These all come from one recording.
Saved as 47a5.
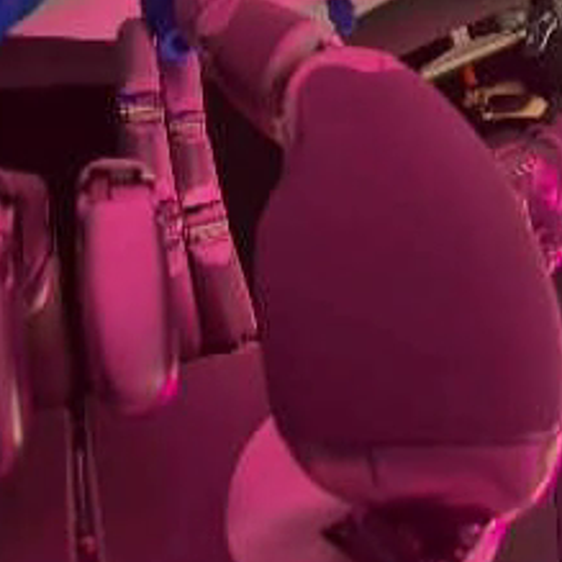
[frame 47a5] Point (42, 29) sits 4.6 in from the camera.
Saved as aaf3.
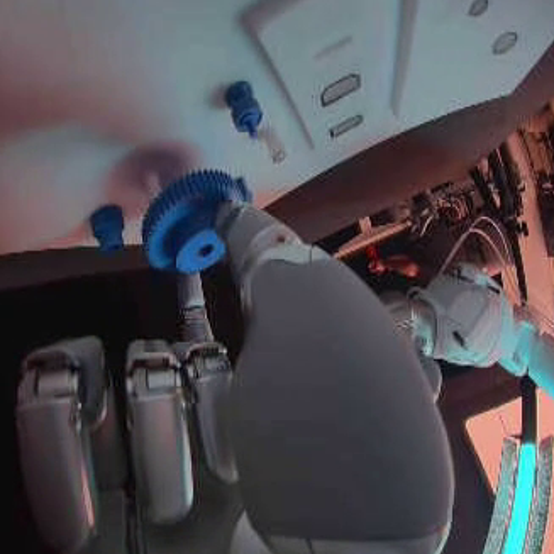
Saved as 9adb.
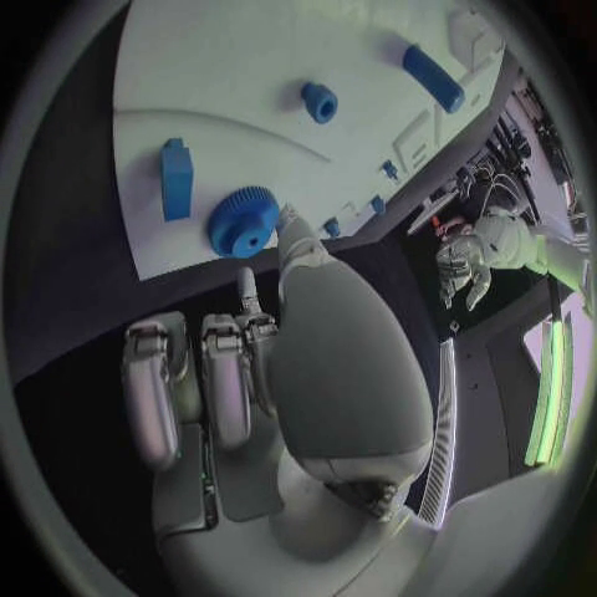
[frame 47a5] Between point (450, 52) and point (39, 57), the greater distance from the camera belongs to point (450, 52).
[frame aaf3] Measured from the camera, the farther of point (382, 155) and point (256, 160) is point (382, 155).
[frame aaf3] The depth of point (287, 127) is 5.6 in.
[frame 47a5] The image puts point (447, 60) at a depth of 52.8 in.
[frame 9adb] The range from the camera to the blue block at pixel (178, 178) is 2.0 in.
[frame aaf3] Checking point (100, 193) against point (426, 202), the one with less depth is point (100, 193).
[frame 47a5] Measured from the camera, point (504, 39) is 45.5 in away.
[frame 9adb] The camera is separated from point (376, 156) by 5.8 in.
